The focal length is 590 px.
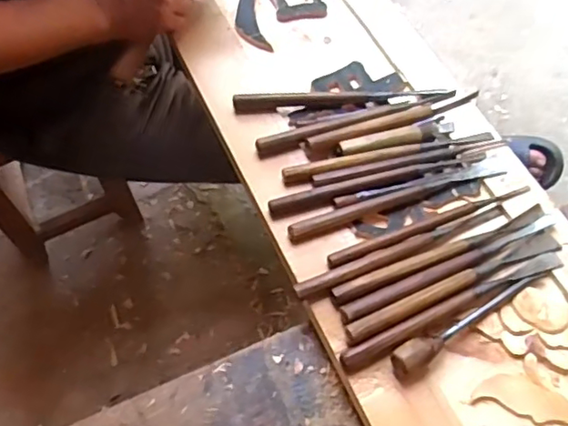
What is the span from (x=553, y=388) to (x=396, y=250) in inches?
7.70

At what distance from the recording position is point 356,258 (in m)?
0.605

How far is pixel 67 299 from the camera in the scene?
4.015 ft

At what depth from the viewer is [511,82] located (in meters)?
1.487

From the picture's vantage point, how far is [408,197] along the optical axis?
64.8 centimetres

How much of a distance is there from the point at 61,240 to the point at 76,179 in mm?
160

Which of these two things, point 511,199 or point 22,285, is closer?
point 511,199

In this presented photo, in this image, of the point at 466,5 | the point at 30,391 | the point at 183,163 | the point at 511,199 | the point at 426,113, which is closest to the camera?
the point at 511,199

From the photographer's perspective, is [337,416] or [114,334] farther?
[114,334]

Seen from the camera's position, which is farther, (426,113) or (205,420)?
(426,113)

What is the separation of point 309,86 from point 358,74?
6.6 cm

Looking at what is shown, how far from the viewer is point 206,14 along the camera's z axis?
81.2 centimetres

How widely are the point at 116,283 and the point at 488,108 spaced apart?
3.216 ft

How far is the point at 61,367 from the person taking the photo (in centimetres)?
116.3

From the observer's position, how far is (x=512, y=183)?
66.6 cm

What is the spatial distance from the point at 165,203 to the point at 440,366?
89.9 centimetres

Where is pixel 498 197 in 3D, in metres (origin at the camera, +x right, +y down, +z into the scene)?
(0.239, -0.017, 0.656)

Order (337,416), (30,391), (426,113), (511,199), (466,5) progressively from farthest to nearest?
1. (466,5)
2. (30,391)
3. (426,113)
4. (511,199)
5. (337,416)

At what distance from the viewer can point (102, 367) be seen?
1.156 metres

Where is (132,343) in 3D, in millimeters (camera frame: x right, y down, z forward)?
(-302, 260, 1171)

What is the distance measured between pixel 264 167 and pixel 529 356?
1.134ft

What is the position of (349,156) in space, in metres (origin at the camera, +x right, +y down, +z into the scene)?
(0.075, -0.065, 0.669)

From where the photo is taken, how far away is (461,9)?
1.630m
